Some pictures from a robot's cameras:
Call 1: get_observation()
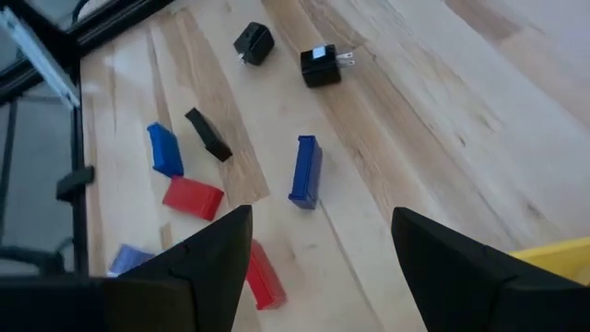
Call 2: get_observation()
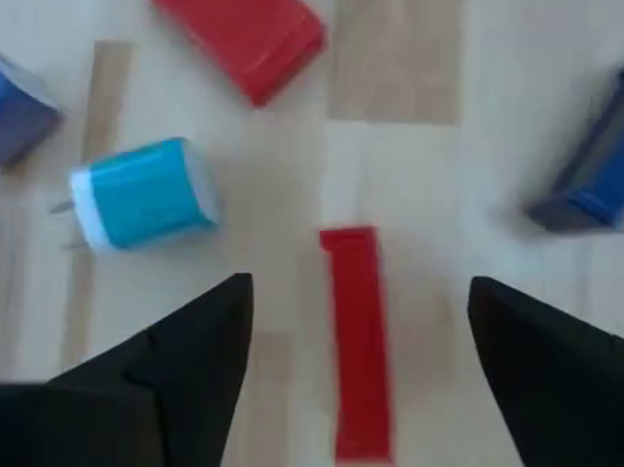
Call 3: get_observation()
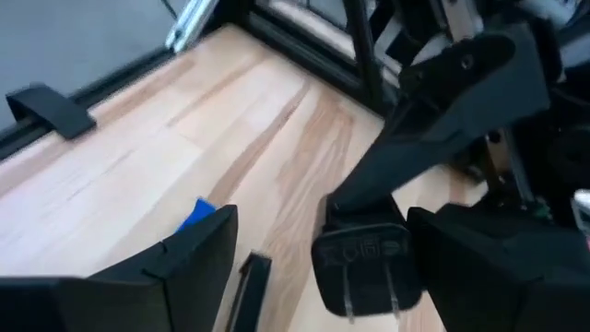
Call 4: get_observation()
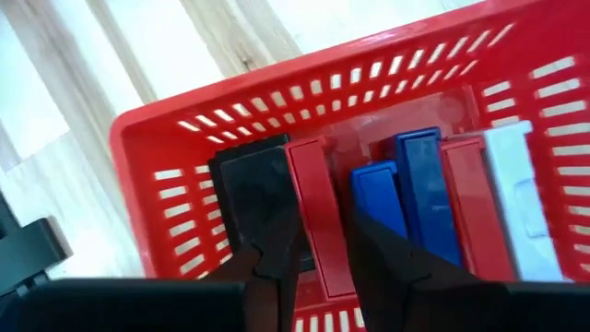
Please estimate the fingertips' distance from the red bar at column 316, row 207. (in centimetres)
1.1 centimetres
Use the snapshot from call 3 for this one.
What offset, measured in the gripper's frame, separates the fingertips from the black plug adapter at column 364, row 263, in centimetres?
right 1.0 centimetres, down 0.3 centimetres, back 2.1 centimetres
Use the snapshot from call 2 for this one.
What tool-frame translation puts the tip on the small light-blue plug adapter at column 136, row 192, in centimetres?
left 6.3 centimetres, up 1.7 centimetres, forward 2.8 centimetres
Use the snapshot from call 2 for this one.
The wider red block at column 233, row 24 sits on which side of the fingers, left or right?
left
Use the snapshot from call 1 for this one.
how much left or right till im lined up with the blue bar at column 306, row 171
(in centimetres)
left 0.1 centimetres
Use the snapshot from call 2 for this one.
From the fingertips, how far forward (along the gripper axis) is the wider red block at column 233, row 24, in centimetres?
6.2 centimetres
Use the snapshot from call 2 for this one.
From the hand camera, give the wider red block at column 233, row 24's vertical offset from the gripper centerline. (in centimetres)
up 6.2 centimetres
